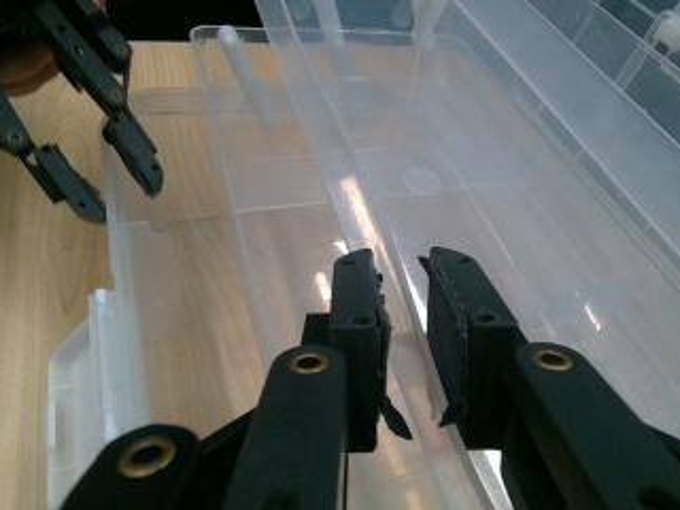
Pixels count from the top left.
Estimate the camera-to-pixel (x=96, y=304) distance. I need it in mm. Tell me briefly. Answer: Somewhere near 188 mm.
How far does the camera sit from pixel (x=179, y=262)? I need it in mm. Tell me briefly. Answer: Maybe 318 mm.
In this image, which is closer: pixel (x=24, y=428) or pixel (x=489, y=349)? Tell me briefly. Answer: pixel (x=489, y=349)
